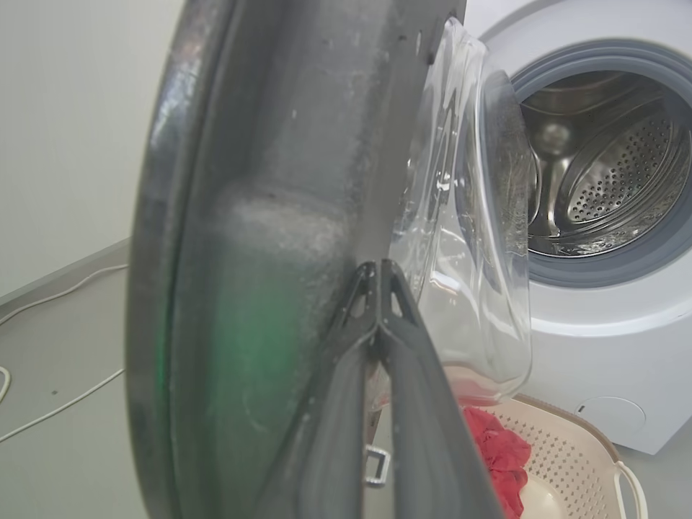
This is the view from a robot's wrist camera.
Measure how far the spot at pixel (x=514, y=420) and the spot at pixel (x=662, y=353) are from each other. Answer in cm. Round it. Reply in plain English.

The vector from the spot at pixel (x=514, y=420) to the spot at pixel (x=662, y=353) has a length of 26 centimetres.

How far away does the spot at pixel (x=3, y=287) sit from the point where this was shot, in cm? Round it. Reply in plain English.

Measured from the camera, the spot at pixel (x=3, y=287) is 81 centimetres away.

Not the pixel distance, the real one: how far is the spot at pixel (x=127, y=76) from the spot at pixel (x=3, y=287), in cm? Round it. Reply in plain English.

As the crow flies, the spot at pixel (x=127, y=76) to the spot at pixel (x=3, y=287) is 55 centimetres.

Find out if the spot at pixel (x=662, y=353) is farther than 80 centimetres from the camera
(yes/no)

no

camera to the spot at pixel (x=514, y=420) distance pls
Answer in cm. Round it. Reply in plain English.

The depth of the spot at pixel (x=514, y=420) is 57 centimetres.

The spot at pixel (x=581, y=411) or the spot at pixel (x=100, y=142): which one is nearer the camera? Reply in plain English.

Looking at the spot at pixel (x=581, y=411) and the spot at pixel (x=100, y=142), the camera sits closer to the spot at pixel (x=581, y=411).

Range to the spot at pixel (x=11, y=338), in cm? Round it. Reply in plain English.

From where the picture was taken, the spot at pixel (x=11, y=338) is about 84 centimetres away.

